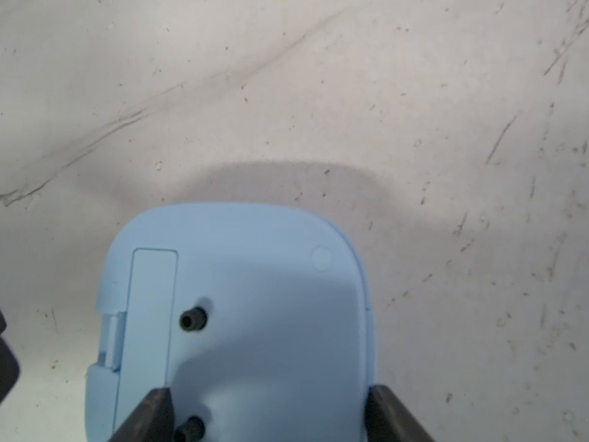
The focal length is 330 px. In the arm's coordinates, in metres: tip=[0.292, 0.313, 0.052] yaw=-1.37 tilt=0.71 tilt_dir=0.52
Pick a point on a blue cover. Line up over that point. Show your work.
Blue cover: pixel (270, 373)
Going straight down, the gripper lands at: (268, 404)
Gap right in the image ≈ 0.003 m
Gap up in the image ≈ 0.009 m
Image right, in the arm's axes = (cos(yaw), sin(yaw)) = (cos(-1.37), sin(-1.37)) = (0.199, -0.980)
Image up, in the arm's axes = (-sin(yaw), cos(yaw)) = (0.980, 0.199)
Move = gap right × image right + gap up × image up = 0.003 × (0.199, -0.980) + 0.009 × (0.980, 0.199) = (0.009, -0.001) m
New position = tip + move = (0.292, 0.313) + (0.009, -0.001) = (0.301, 0.312) m
Length of the move = √(0.009² + (-0.001)²) = 0.009 m
Lined up before moving (within 0.02 m)? 0.009 < 0.02, so yes
